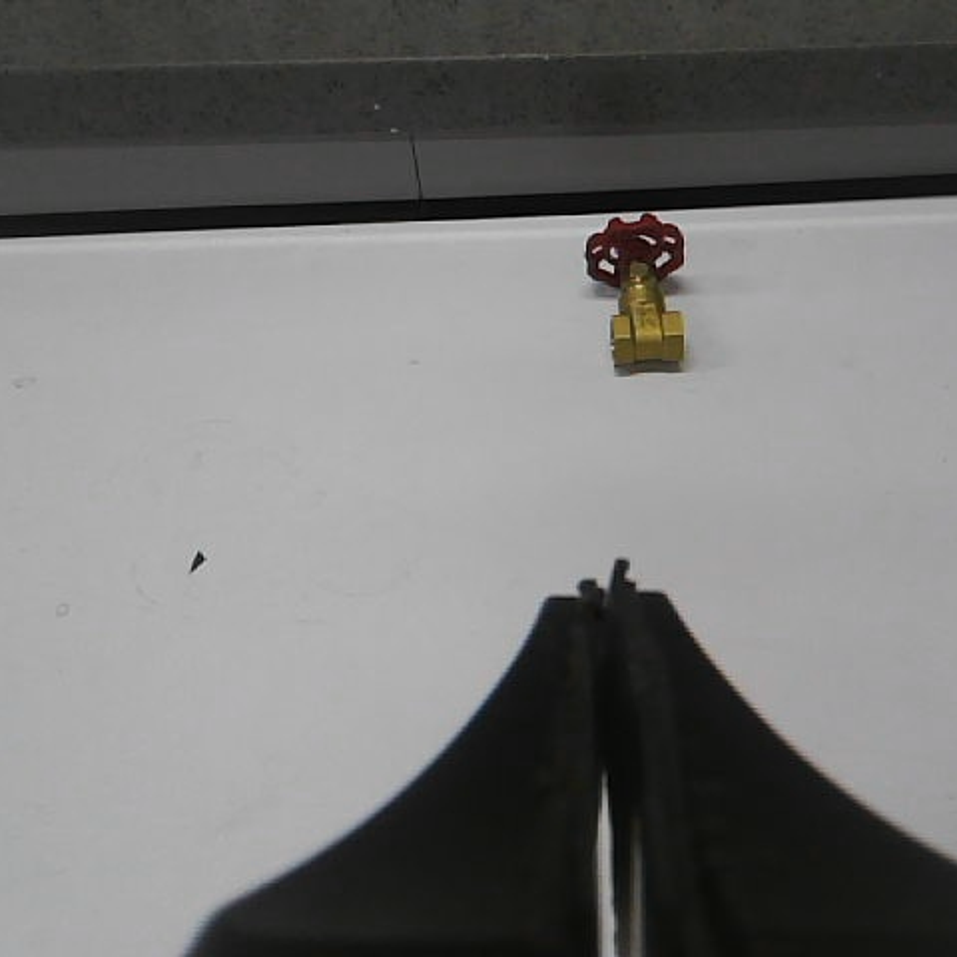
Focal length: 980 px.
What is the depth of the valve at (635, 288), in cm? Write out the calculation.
Physical size ≈ 7.2 cm
Endpoints: (634, 222), (637, 364)
Size in the image = √((637 - 634)² + (364 - 222)²) = 142 px
Distance = focal length · physical size / size in the image = 980 · 7.2 / 142 = 49.7 cm
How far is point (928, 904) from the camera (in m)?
0.06
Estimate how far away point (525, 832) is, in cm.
6.9
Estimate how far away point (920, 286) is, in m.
0.52
